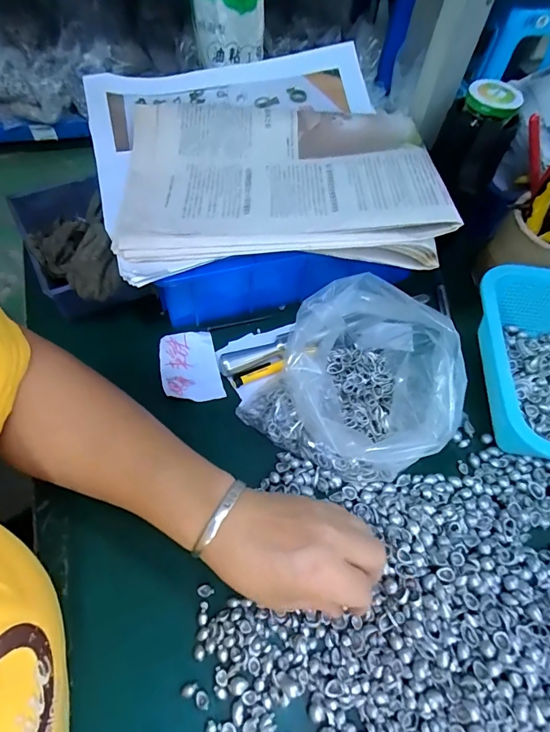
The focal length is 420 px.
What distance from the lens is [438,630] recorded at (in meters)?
0.297

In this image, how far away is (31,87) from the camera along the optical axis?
171.0cm

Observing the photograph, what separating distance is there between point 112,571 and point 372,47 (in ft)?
6.087

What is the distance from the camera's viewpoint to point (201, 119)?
42.2 cm

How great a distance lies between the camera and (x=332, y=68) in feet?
1.484

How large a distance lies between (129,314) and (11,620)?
29.7cm

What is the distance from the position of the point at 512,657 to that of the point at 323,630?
12.8 centimetres

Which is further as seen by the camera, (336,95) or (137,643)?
(336,95)

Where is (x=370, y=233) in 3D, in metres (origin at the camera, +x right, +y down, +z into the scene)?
(0.077, -0.107, 0.343)

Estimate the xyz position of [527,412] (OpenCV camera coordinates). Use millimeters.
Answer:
(234, 43, 393)

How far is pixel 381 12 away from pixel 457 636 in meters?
1.856

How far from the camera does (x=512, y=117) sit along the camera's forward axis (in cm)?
38.3

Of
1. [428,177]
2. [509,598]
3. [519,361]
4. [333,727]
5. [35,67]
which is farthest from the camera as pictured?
[35,67]

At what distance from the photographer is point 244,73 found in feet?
1.469

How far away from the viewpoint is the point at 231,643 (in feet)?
0.952

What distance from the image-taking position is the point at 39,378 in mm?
268

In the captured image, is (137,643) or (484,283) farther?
(484,283)

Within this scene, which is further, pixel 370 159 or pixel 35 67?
pixel 35 67

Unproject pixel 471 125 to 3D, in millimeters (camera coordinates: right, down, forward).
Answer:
(182, -223, 393)

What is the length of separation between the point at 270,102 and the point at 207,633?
0.480 metres

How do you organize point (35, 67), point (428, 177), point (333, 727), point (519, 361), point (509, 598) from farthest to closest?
point (35, 67) → point (519, 361) → point (428, 177) → point (509, 598) → point (333, 727)

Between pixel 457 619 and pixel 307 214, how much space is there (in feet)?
1.077

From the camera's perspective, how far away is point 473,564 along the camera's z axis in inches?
12.48
